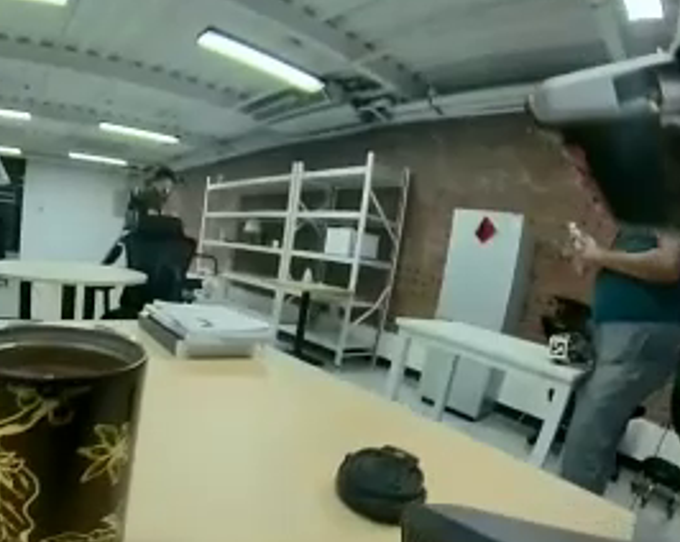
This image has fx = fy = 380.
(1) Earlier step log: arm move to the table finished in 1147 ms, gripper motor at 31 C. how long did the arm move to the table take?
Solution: 1147 ms
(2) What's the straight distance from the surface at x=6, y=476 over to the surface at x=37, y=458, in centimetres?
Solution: About 1.8 centimetres apart.
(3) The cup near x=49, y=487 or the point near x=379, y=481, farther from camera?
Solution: I think the point near x=379, y=481.
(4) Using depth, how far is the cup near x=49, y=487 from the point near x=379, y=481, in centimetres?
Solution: About 30.0 centimetres.
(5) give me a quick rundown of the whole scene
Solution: It's an indoor workspace with a brick wall, strip lights on the ceiling and pale tables. White metal shelving and a tall light-coloured cabinet stand along the wall. One person is near a chair at the back left, and another is standing on the right.
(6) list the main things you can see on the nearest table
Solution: Dark patterned cup, stack of papers, small black round object
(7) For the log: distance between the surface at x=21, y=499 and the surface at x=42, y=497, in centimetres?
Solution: Estimated: 0.9 centimetres.
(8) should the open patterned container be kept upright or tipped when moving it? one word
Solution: Upright
